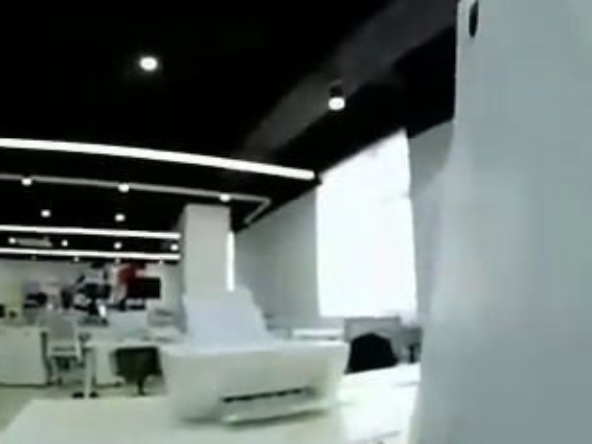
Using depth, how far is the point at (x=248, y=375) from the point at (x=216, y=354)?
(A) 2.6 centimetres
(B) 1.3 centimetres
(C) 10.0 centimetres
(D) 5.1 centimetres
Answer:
C
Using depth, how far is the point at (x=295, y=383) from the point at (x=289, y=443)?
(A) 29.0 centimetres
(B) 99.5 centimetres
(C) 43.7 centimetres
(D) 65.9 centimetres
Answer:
A
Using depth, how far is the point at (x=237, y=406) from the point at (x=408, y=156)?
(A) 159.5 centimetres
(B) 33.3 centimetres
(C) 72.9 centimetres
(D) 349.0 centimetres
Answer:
D
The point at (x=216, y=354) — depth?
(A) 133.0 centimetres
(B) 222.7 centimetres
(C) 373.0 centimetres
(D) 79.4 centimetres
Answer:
D
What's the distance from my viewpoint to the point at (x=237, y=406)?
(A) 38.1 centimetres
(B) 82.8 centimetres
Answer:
B
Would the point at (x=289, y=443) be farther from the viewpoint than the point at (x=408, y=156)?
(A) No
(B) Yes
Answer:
A
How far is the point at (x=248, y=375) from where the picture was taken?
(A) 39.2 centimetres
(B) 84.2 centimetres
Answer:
B
